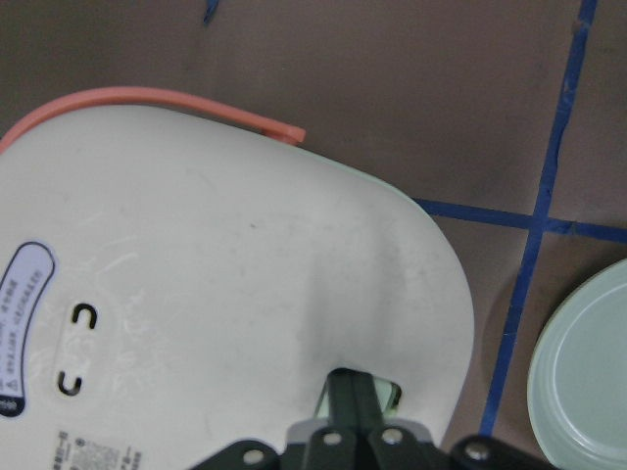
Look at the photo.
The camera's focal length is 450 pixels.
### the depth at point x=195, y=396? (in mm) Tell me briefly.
Approximately 151 mm.

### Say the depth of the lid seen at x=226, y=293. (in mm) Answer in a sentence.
It's roughly 144 mm from the lens.

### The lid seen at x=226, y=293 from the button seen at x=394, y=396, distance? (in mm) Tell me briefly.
Close to 66 mm.

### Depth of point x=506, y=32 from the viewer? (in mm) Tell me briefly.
About 301 mm from the camera.

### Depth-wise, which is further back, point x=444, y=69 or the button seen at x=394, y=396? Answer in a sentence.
That's point x=444, y=69.

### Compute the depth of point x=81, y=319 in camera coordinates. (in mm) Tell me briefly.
Estimated at 147 mm.

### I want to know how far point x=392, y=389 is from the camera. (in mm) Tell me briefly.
About 151 mm.

